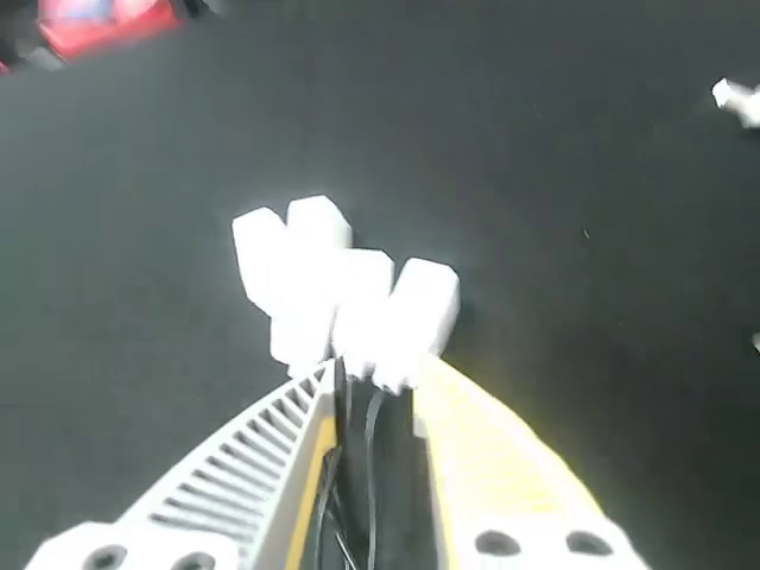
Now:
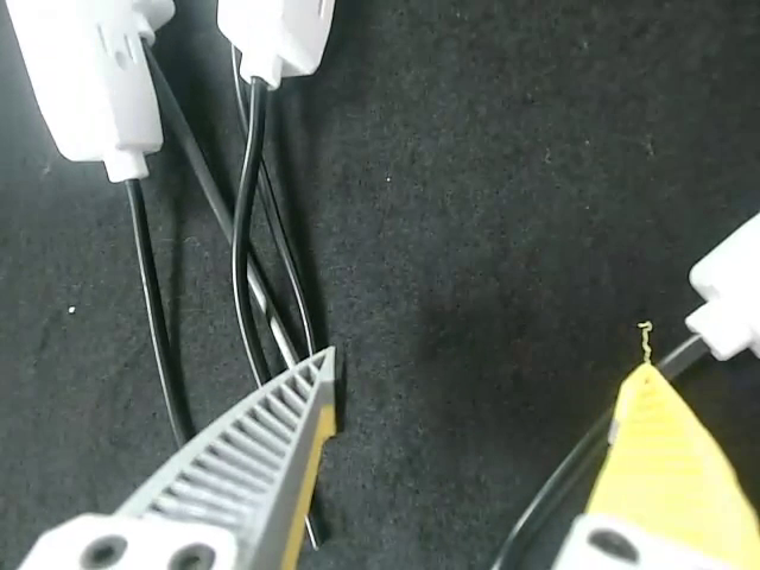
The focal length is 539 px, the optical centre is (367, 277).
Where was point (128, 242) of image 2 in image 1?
hidden
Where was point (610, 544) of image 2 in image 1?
on the gripper
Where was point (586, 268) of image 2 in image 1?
hidden
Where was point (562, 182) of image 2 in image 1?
hidden
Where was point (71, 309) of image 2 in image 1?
hidden
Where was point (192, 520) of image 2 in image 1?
on the gripper
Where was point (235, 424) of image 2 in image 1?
on the gripper
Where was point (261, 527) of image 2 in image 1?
on the gripper
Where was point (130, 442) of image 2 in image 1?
out of view
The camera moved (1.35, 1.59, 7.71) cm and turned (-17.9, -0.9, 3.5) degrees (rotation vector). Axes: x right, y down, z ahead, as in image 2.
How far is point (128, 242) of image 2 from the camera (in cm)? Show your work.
Match in image 1: hidden, so can't triangulate
Depth by eye: about 17.3 cm
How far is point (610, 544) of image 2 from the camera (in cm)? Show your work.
Match in image 1: it moves with the camera, so can't triangulate
Depth by eye: about 7.2 cm
